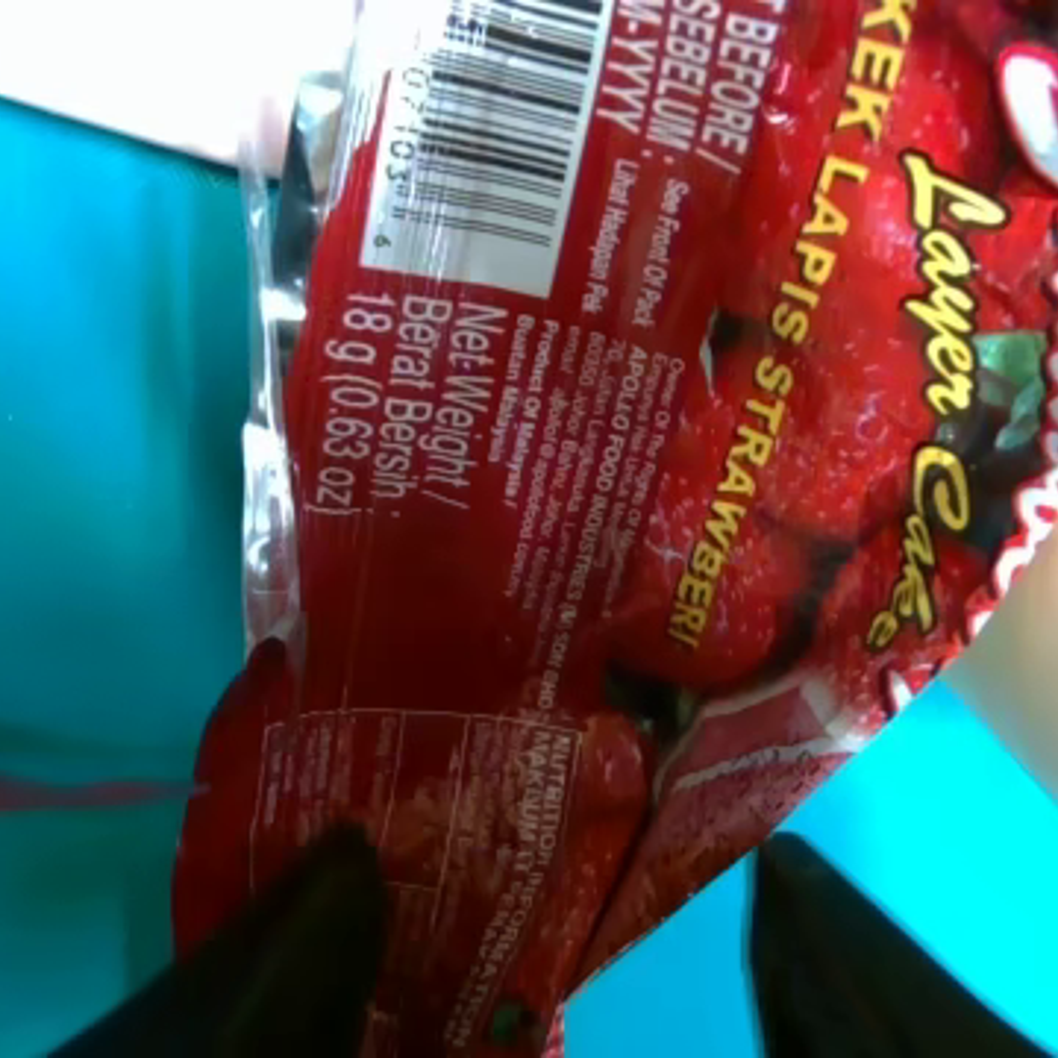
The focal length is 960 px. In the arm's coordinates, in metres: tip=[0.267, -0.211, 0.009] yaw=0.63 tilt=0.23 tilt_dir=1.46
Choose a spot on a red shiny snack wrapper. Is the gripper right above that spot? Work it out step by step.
Red shiny snack wrapper: at (750, 251)
Spot straight below the gripper: (557, 870)
Gap right in the picture ≈ 0.014 m
Gap up in the picture ≈ 0.059 m
Picture right, in the arm's axes = (cos(yaw), sin(yaw)) = (cos(0.63), sin(0.63)) = (0.808, 0.589)
Picture up, in the arm's axes = (-sin(yaw), cos(yaw)) = (-0.589, 0.808)
Move = gap right × picture right + gap up × picture up = 0.014 × (0.808, 0.589) + 0.059 × (-0.589, 0.808) = (-0.023, 0.056) m
Goal = tip + move = (0.267, -0.211) + (-0.023, 0.056) = (0.244, -0.155) m
Length of the move = √((-0.023)² + 0.056²) = 0.061 m
Lined up (within 0.02 m)? 0.061 ≥ 0.02, so no
